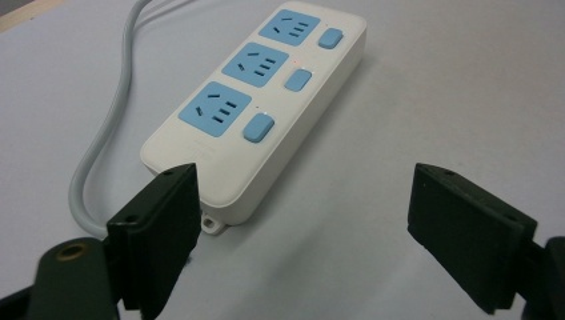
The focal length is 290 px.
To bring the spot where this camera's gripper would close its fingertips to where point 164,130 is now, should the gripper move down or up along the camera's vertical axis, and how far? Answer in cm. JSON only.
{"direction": "up", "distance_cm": 2.5}

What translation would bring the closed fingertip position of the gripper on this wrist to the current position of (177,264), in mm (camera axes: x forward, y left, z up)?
(-33, 39, -22)

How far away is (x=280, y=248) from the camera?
0.508 ft

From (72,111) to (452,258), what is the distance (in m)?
0.271

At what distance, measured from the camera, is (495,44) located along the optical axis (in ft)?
0.701

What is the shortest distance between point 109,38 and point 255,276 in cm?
26.8

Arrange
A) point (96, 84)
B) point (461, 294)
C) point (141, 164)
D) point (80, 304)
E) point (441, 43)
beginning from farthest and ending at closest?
1. point (96, 84)
2. point (441, 43)
3. point (141, 164)
4. point (461, 294)
5. point (80, 304)

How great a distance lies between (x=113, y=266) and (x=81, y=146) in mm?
186

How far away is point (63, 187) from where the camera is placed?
0.194 m

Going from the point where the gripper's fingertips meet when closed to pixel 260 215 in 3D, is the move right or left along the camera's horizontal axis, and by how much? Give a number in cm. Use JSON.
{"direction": "left", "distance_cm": 2.2}

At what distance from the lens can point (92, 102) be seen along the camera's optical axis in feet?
0.765

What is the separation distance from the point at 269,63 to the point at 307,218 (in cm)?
10.2

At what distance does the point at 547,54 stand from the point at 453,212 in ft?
0.683

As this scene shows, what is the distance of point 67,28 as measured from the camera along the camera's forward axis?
0.973ft

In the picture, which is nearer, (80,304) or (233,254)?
(80,304)

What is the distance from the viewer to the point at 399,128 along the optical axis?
0.186 m

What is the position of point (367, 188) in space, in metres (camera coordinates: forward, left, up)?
(0.167, -0.049, -0.016)

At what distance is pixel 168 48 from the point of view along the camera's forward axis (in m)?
0.258

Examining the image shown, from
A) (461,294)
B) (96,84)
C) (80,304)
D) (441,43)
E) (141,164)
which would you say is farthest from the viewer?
(96,84)

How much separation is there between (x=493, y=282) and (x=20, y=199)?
0.258 meters

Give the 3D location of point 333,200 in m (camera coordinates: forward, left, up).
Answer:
(0.166, -0.029, -0.023)

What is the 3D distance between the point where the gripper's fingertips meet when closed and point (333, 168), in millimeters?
66

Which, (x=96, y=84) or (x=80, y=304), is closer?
(x=80, y=304)

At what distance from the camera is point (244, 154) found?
0.159 m

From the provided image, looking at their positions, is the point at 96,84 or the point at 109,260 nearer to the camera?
the point at 109,260

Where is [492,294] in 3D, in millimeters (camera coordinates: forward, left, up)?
(68, -49, -31)

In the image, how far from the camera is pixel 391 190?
16.5 cm
